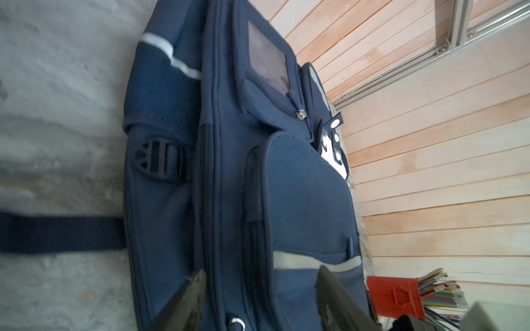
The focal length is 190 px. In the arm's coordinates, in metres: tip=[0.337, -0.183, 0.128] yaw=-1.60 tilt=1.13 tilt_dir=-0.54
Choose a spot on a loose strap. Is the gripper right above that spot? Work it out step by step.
Loose strap: at (57, 232)
Where the gripper would land: (222, 275)
Error right in the image ≈ -0.078 m
Error up in the image ≈ 0.025 m
Image right, in the arm's axes = (cos(yaw), sin(yaw)) = (cos(-1.60), sin(-1.60)) = (-0.029, -1.000)
Image up, in the arm's axes = (-sin(yaw), cos(yaw)) = (1.000, -0.029)
Move = error right × image right + error up × image up = -0.078 × (-0.029, -1.000) + 0.025 × (1.000, -0.029) = (0.027, 0.077) m
New position = tip + move = (0.337, -0.183) + (0.027, 0.077) = (0.364, -0.106) m
Length of the move = √(0.027² + 0.077²) = 0.082 m
Lined up (within 0.02 m)? 0.082 ≥ 0.02, so no
